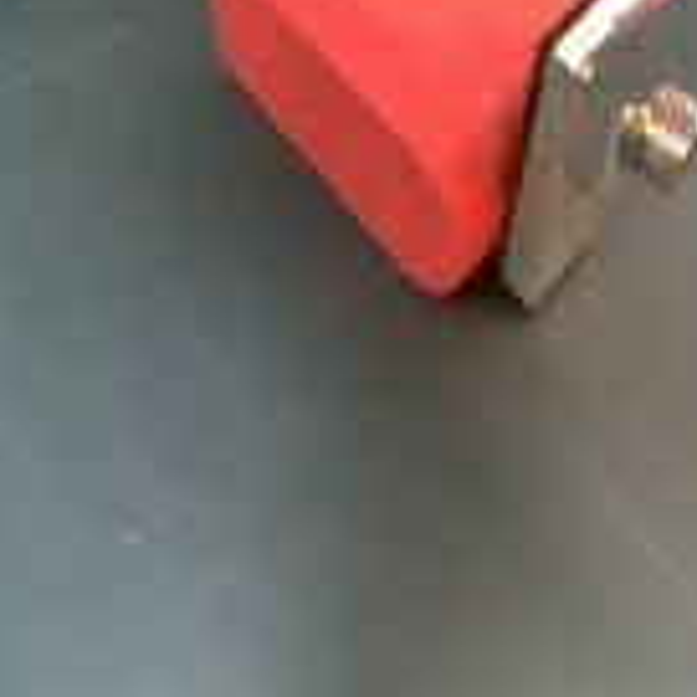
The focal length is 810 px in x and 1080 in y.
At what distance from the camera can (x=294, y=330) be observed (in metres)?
0.134

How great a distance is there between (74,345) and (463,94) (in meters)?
0.071

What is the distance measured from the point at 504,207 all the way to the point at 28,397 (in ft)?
0.267

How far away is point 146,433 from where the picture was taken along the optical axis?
126mm

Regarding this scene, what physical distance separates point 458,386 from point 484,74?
39mm

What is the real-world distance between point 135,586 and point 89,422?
0.022 meters

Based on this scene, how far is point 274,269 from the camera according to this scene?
0.138 m

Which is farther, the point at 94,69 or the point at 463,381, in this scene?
the point at 94,69

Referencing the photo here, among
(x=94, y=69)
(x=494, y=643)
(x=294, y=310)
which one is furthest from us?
(x=94, y=69)

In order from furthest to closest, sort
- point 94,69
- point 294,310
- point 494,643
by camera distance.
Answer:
point 94,69 → point 294,310 → point 494,643

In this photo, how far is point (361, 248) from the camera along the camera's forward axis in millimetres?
141

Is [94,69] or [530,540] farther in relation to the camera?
[94,69]

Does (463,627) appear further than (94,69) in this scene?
No

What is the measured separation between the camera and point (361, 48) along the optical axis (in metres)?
0.134

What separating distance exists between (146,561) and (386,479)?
1.44 inches

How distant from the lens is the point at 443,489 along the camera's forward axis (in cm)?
12.4

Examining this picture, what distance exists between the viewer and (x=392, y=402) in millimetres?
129

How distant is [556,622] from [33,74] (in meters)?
0.121

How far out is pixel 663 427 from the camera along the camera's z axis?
0.423ft

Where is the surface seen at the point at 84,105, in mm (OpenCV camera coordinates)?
(-51, -35, 151)

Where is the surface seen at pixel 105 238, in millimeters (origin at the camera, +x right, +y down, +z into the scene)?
(-43, -15, 140)

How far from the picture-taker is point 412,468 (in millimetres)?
125

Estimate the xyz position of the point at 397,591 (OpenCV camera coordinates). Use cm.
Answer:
(0.7, 2.6, 11.8)
